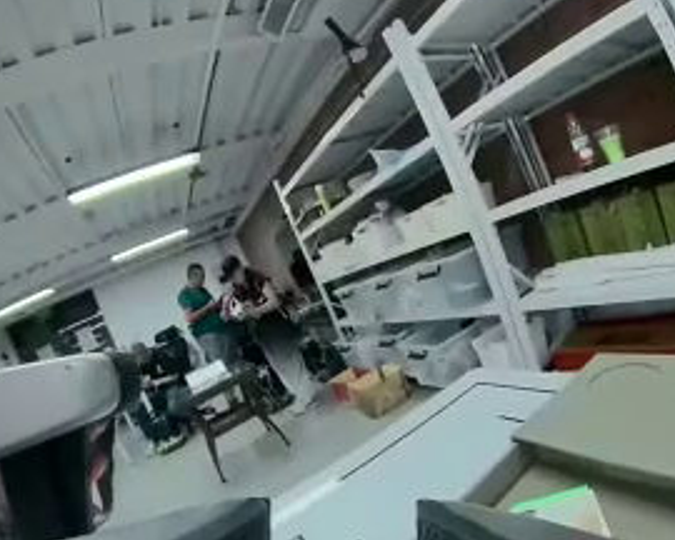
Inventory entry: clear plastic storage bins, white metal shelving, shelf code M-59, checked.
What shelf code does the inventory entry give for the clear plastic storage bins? M-59
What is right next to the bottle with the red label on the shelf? A bright green cup-like object
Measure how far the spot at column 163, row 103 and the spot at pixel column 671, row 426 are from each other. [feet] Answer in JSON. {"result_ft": 11.7}
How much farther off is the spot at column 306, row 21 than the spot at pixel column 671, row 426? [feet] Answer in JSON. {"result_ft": 6.6}
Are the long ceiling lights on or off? The ceiling lights are on.
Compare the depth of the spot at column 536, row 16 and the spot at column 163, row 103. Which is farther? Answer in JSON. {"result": "spot at column 163, row 103"}
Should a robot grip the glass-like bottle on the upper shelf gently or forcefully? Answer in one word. Gently
